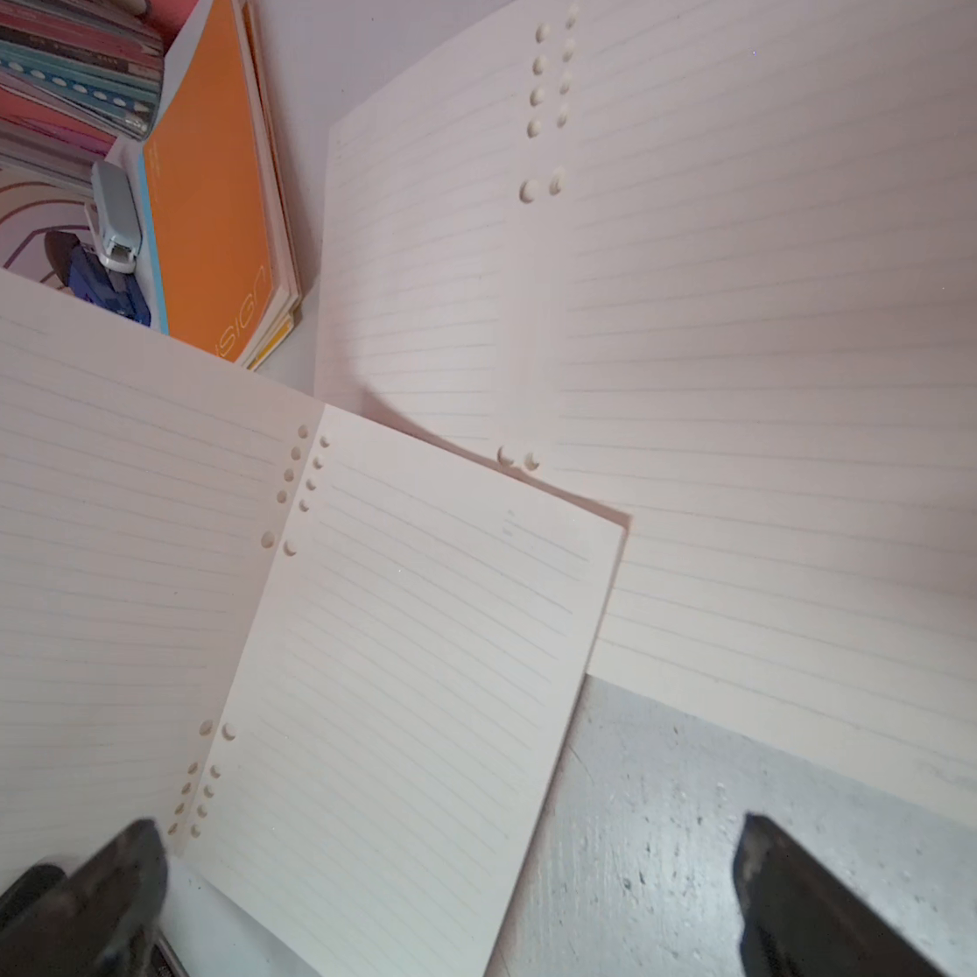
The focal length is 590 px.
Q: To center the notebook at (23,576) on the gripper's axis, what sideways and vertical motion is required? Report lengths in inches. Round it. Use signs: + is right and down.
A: -6, 1
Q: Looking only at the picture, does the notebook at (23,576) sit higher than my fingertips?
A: yes
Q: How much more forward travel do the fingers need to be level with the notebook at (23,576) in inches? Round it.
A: 5
